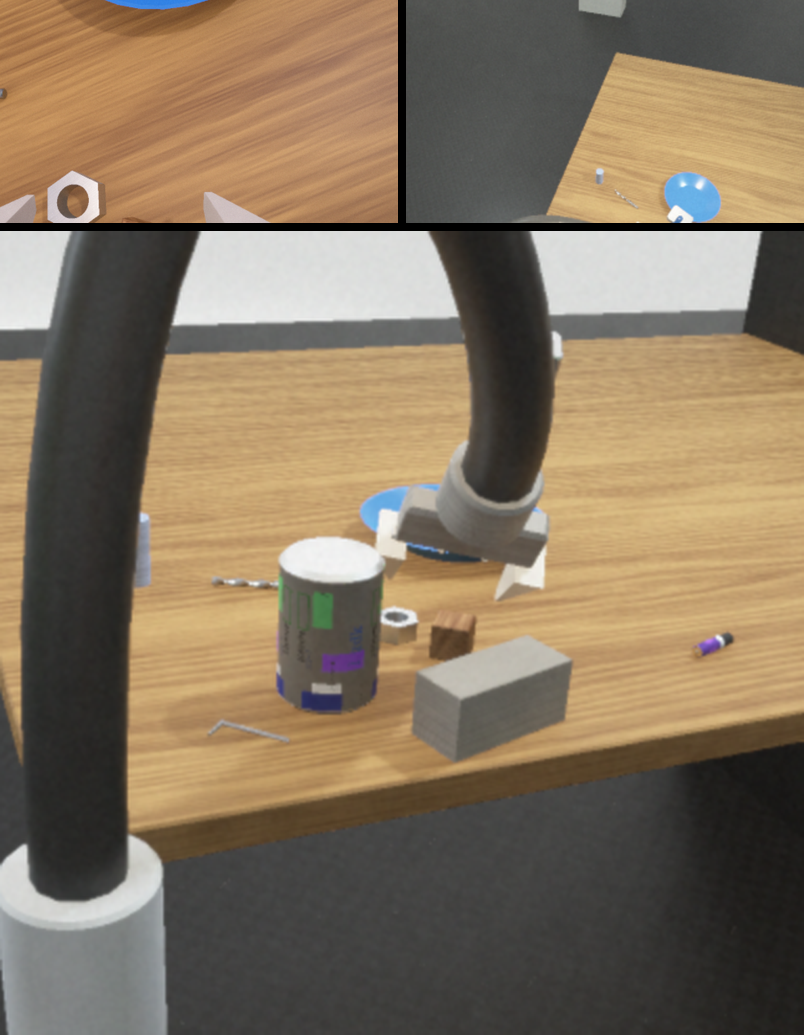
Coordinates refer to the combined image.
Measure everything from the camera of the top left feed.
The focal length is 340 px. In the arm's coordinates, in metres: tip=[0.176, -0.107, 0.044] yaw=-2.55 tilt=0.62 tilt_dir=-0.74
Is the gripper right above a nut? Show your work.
Nut: at (60, 200)
Where the gripper would land, going straight down: (136, 202)
Offset right in the picture ≈ -0.047 m
Offset up in the picture ≈ 0.002 m
Picture right, in the arm's axes = (cos(yaw), sin(yaw)) = (cos(-2.55), sin(-2.55)) = (-0.830, -0.558)
Picture up, in the arm's axes = (-sin(yaw), cos(yaw)) = (0.558, -0.830)
Move = offset right × picture right + offset up × picture up = -0.047 × (-0.830, -0.558) + 0.002 × (0.558, -0.830) = (0.040, 0.025) m
New position = tip + move = (0.176, -0.107) + (0.040, 0.025) = (0.216, -0.082) m
Length of the move = √(0.040² + 0.025²) = 0.047 m
Lined up (within 0.02 m)? 0.047 ≥ 0.02, so no
